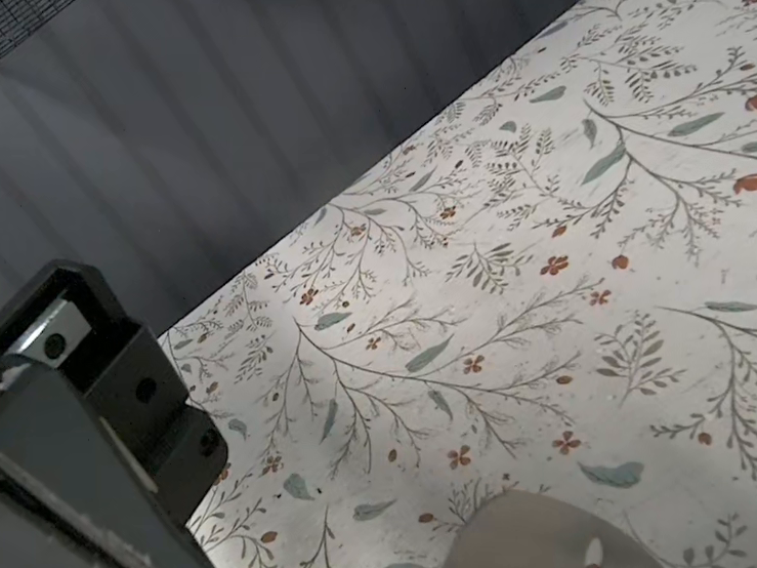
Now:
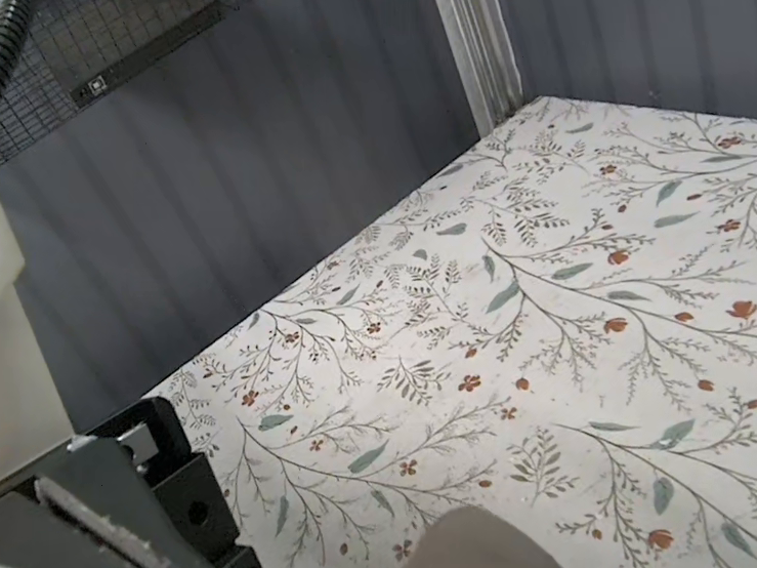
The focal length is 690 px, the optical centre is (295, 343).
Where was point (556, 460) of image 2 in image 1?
[657, 350]
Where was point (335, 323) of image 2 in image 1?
[406, 211]
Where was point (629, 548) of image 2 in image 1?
[748, 455]
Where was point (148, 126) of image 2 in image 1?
[199, 1]
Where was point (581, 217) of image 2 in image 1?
[713, 60]
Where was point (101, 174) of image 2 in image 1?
[153, 59]
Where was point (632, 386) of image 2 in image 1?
out of view
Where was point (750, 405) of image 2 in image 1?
out of view
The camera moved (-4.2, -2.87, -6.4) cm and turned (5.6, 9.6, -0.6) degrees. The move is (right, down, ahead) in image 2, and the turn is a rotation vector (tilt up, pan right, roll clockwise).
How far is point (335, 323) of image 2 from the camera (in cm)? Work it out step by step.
In image 1: (406, 211)
Lens distortion: small, but non-square pixels can throw off triangulation
Estimated depth ≈ 64.9 cm
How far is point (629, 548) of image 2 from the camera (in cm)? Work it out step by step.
In image 1: (748, 455)
Lens distortion: small, but non-square pixels can throw off triangulation
Estimated depth ≈ 35.9 cm
